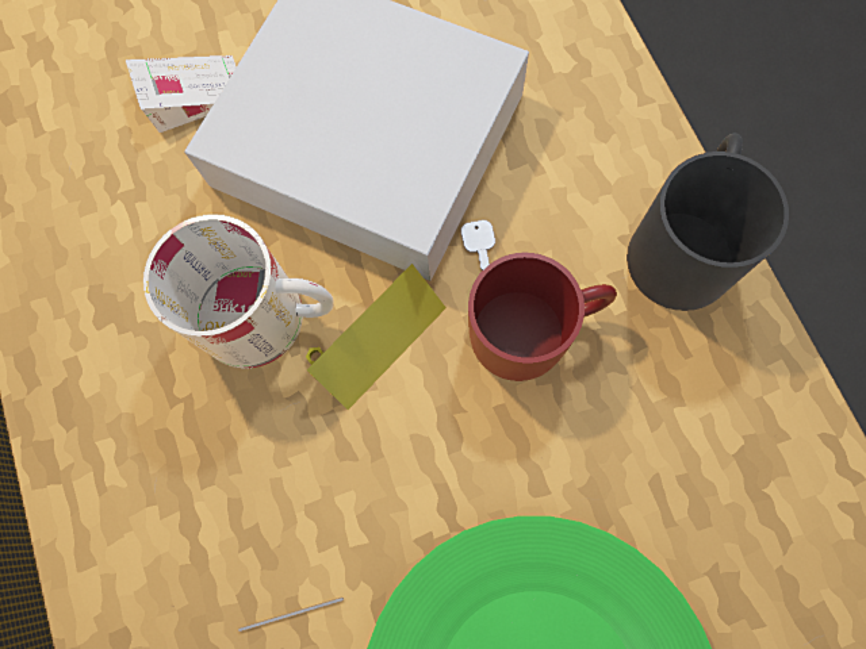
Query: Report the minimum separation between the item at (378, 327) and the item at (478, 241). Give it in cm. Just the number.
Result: 3.8
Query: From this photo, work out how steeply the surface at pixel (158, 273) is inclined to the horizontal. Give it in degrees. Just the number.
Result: 90
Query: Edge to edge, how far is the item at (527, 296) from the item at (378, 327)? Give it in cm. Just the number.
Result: 2.2
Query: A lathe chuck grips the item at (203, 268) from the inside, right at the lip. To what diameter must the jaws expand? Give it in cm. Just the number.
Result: 7.8
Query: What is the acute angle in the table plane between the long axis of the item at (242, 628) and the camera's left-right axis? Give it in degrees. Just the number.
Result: 16
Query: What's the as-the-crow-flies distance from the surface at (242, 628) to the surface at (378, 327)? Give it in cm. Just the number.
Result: 23.0
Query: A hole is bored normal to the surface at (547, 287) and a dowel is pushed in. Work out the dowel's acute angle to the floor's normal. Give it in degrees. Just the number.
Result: 88
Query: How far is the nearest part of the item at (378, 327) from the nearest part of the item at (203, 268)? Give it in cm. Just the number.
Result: 1.8
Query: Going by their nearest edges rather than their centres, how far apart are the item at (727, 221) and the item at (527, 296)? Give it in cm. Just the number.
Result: 3.2
